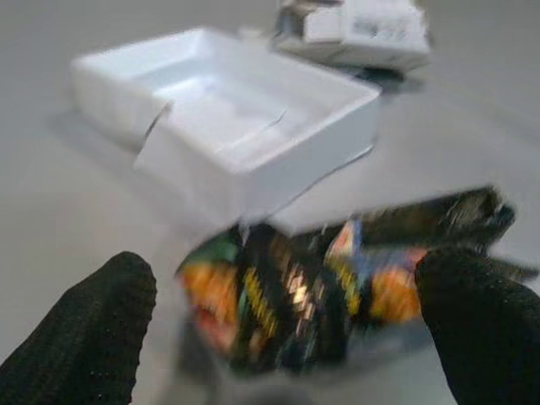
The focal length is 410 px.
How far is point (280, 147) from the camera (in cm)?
17.3
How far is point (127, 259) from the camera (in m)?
0.096
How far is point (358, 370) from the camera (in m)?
0.133
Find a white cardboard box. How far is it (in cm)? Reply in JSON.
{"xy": [240, 124], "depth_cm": 24.4}
